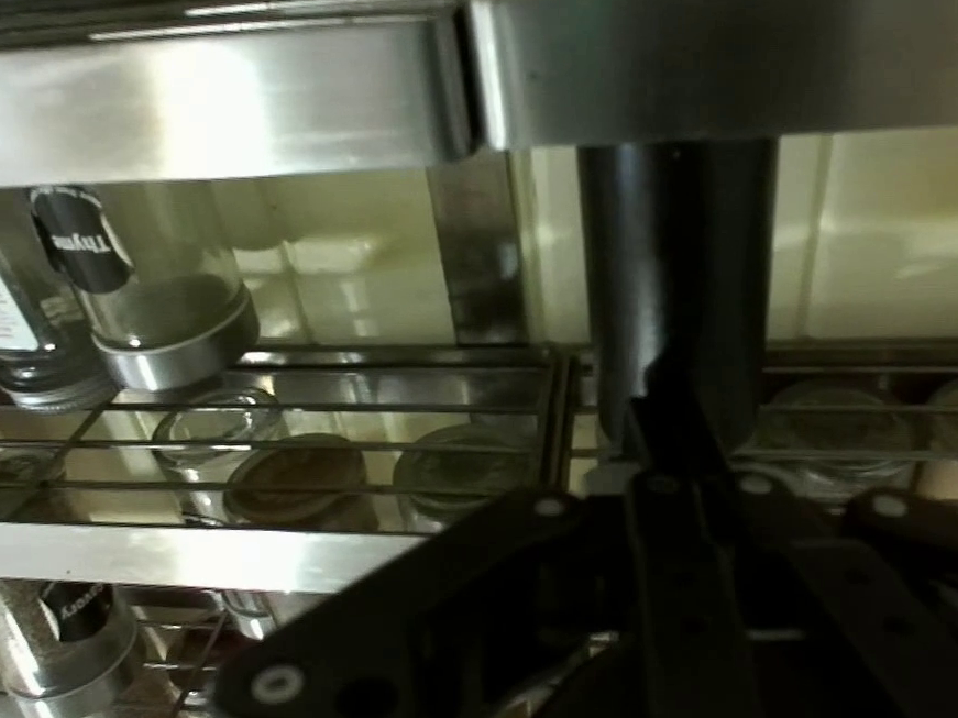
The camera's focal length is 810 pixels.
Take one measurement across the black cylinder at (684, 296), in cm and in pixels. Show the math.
Real size ≈ 3.6 cm
Opposite edges: (590, 300), (768, 293)
Size in pixels = √((768 - 590)² + (300 - 293)²) = 178 px
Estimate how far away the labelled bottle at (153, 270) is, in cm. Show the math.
Real size ≈ 4.1 cm
Opposite edges: (80, 299), (226, 243)
Size in pixels = √((226 - 80)² + (299 - 243)²) = 156 px
Depth = focal length × real size / size in pixels = 810 × 4.1 / 156 = 21.3 cm
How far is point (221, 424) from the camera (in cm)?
26.0
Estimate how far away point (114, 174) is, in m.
0.154
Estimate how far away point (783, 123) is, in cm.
13.2
